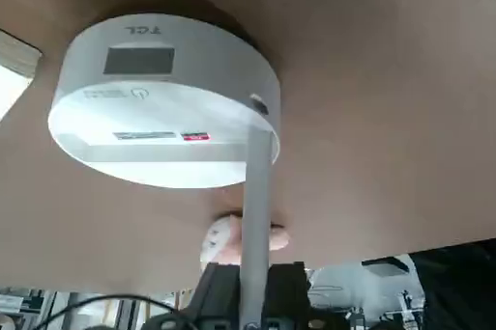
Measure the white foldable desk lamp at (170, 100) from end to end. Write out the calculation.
Physical size ≈ 10.5 cm
Endpoints: (53, 100), (279, 100)
Apparent size = 279 − 53 = 226 px
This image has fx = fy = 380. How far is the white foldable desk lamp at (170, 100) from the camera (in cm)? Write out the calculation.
Distance from the camera = focal length × physical size ÷ apparent size = 380 × 10.5 ÷ 226 = 17.7 cm
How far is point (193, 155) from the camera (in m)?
0.213
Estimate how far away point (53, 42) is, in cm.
19.6
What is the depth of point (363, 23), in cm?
18.4
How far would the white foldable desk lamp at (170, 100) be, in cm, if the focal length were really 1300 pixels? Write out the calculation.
Distance from the camera = focal length × physical size ÷ apparent size = 1300 × 10.5 ÷ 226 = 60.4 cm
